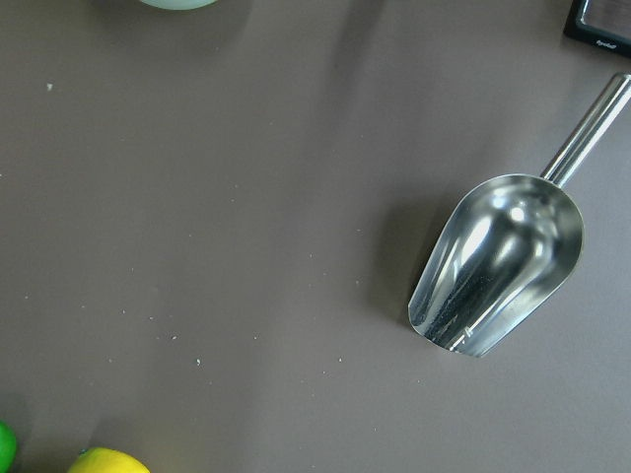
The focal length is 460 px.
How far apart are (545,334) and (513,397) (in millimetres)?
57

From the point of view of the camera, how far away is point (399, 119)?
0.375 metres

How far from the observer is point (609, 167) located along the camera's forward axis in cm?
37.6

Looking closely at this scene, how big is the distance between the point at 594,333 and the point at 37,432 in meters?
0.453

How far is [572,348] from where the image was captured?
0.369 m

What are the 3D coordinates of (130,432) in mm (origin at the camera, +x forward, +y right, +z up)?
(360, -147, -156)

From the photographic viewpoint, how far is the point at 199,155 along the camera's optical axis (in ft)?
1.216

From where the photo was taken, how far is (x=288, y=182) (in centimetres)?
37.1

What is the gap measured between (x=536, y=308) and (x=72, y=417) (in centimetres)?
38.2

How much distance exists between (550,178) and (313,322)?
209 millimetres

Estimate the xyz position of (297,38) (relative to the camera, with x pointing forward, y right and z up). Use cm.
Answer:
(37.6, -1.6, 16.2)

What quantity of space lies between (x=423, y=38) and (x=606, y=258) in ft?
0.773

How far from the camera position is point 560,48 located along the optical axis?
14.94 inches

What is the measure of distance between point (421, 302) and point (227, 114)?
215mm

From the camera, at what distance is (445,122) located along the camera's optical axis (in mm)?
375

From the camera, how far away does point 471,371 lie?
367 mm

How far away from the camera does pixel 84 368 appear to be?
36.2cm

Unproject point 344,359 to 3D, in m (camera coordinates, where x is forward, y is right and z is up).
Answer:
(0.366, 0.022, -0.100)
